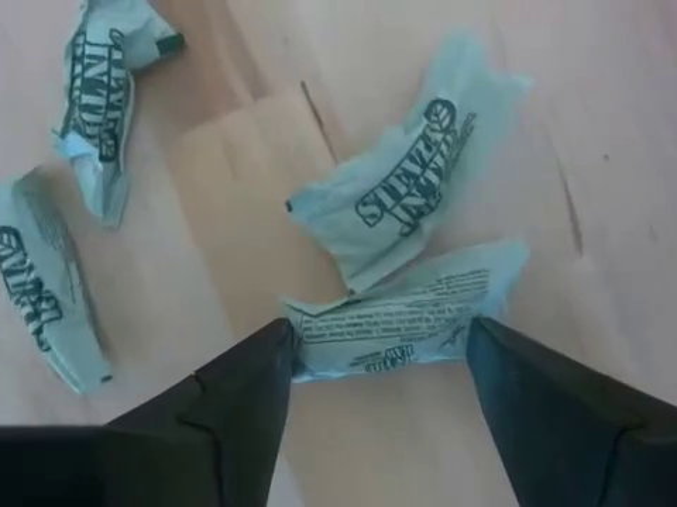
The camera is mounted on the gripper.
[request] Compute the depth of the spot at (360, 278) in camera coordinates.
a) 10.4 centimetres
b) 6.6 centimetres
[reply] a) 10.4 centimetres
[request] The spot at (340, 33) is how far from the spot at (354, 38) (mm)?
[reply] 4 millimetres
